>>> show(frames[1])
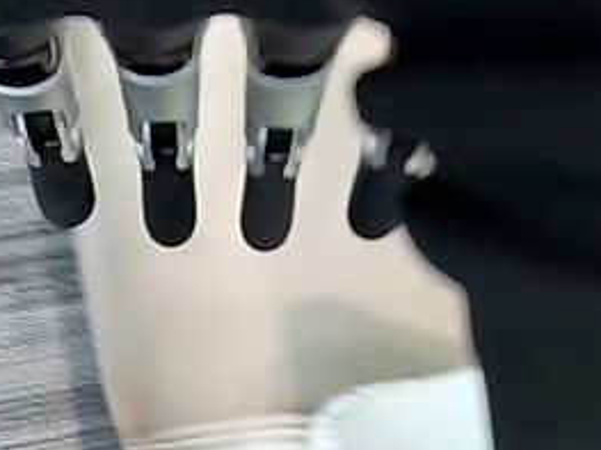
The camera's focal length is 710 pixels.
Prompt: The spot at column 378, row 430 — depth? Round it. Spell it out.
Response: Twenty-seven centimetres.

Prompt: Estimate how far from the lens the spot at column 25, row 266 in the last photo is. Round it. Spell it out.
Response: Sixty-two centimetres.

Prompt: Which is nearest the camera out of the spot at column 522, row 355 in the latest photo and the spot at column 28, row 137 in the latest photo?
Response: The spot at column 522, row 355 in the latest photo.

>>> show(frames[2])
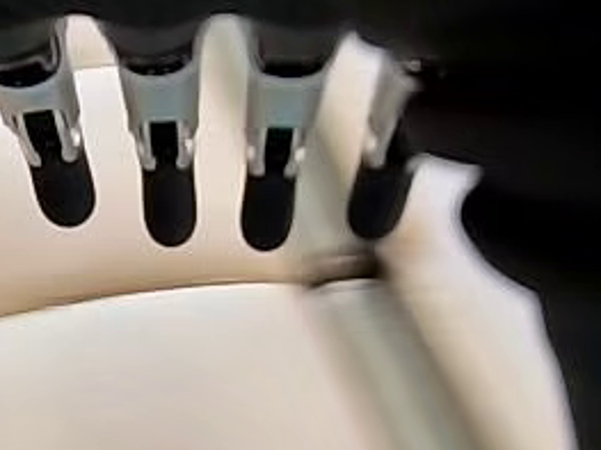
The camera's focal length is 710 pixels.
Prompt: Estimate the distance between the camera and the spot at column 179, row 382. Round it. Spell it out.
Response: Forty-two centimetres.

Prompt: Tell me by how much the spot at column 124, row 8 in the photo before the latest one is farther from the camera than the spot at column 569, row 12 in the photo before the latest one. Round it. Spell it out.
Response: Four centimetres.

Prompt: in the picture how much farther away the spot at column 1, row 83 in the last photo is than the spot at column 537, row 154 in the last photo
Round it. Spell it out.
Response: Eight centimetres.

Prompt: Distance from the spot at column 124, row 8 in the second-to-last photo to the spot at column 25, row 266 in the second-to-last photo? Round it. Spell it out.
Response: Fifty-seven centimetres.

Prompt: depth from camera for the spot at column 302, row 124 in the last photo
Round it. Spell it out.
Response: Sixteen centimetres.

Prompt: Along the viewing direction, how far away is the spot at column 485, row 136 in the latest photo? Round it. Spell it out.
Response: Seven centimetres.

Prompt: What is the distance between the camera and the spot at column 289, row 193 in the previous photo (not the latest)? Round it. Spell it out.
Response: Nineteen centimetres.

